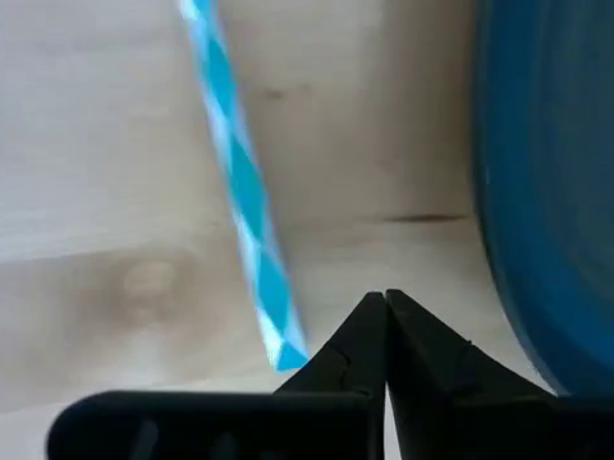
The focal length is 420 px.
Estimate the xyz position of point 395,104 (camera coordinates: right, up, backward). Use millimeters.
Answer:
(23, 33, -107)

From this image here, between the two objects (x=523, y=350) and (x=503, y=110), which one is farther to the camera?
(x=523, y=350)

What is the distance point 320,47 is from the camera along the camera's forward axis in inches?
3.93

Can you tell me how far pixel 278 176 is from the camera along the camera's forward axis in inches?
4.33

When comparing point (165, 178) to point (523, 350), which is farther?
point (523, 350)

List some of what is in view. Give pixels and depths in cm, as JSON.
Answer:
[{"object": "spoon", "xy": [243, 192], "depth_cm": 10.7}]

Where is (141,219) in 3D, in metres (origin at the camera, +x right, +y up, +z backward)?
(-0.042, 0.003, -0.110)

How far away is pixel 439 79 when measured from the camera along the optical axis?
0.345ft

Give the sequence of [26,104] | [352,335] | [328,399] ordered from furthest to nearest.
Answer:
1. [26,104]
2. [352,335]
3. [328,399]

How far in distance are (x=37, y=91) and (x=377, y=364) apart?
0.309 ft

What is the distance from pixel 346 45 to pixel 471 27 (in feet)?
0.106

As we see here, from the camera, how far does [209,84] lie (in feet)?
0.323

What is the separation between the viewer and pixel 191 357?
0.417ft

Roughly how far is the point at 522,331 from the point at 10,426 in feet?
0.527

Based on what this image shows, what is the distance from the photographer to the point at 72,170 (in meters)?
0.103

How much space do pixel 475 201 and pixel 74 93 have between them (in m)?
0.107

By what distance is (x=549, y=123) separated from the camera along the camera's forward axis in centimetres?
10.9

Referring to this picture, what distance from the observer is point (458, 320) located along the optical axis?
0.135 m
